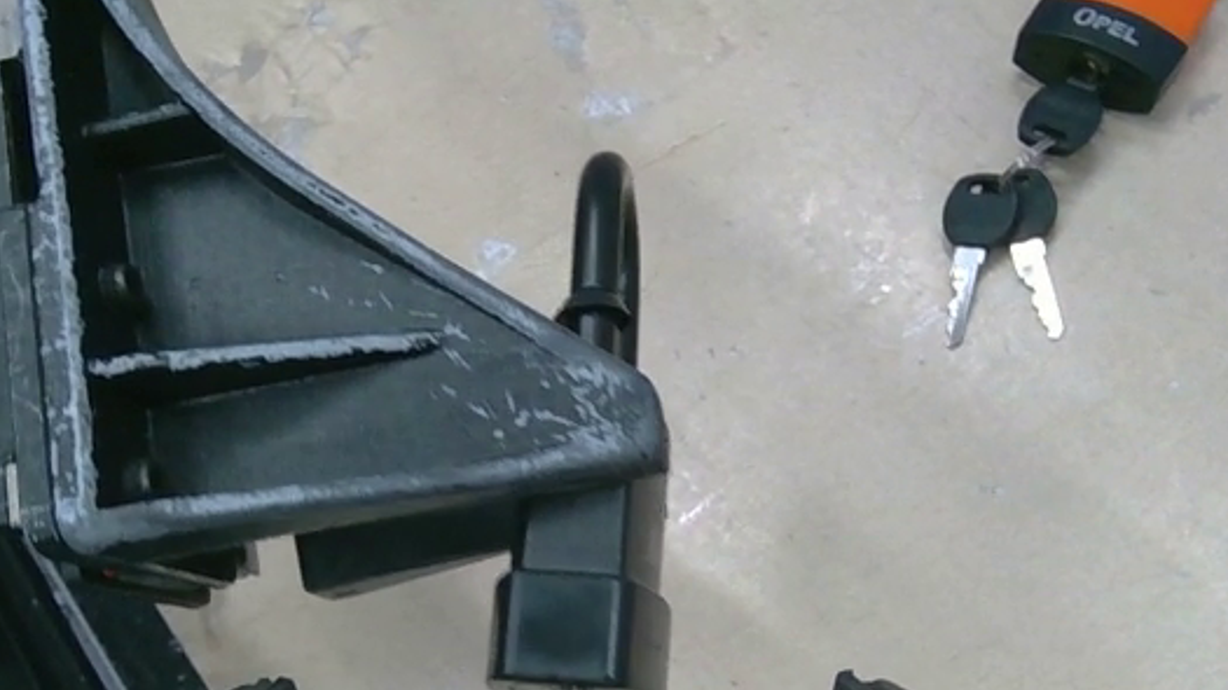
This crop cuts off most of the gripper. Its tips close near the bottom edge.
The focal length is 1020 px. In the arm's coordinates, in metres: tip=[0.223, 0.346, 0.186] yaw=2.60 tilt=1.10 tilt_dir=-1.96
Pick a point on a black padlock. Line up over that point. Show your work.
Black padlock: at (581, 606)
Where the gripper would land: (567, 673)
Offset right in the image ~ 0.002 m
Offset up in the image ~ 0.010 m
Image right, in the arm's axes = (cos(yaw), sin(yaw)) = (cos(2.60), sin(2.60)) = (-0.857, 0.516)
Image up, in the arm's axes = (-sin(yaw), cos(yaw)) = (-0.516, -0.857)
Move = offset right * image right + offset up * image up = 0.002 * (-0.857, 0.516) + 0.010 * (-0.516, -0.857) = (-0.007, -0.008) m
New position = tip + move = (0.223, 0.346) + (-0.007, -0.008) = (0.216, 0.338) m
Length of the move = sqrt((-0.007)**2 + (-0.008)**2) = 0.011 m
Lined up to begin with (within 0.02 m)? 0.011 < 0.02, so yes
